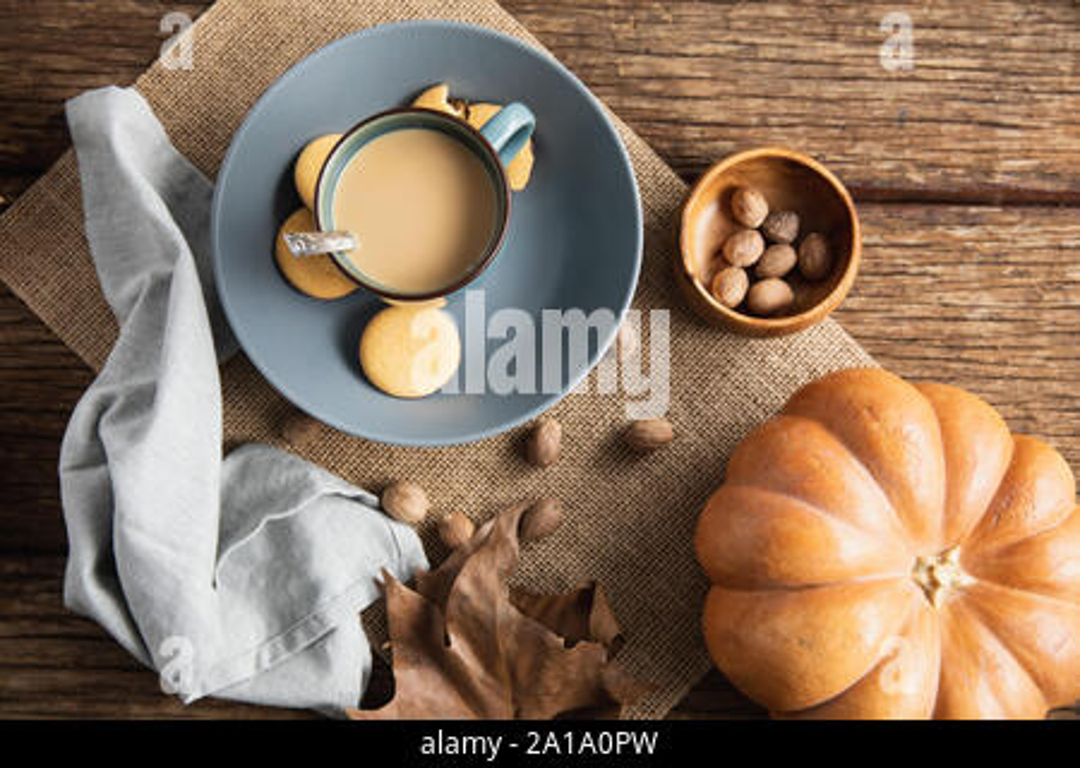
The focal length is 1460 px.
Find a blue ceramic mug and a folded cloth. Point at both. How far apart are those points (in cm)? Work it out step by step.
Blue ceramic mug: pixel (464, 133), depth ≈ 71.7 cm
Folded cloth: pixel (166, 478), depth ≈ 74.9 cm
Difference across the image ≈ 23.0 cm
Depth difference = 74.9 - 71.7 = 3.2 cm
Distance = sqrt(difference across the image^2 + depth difference^2) = sqrt(23.0^2 + 3.2^2) = 23.2 cm
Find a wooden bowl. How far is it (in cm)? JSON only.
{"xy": [781, 195], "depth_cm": 80.8}
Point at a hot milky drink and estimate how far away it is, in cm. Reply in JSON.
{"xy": [416, 210], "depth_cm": 73.3}
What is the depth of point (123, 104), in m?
0.780
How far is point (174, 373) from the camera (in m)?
0.747
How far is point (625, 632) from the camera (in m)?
0.801
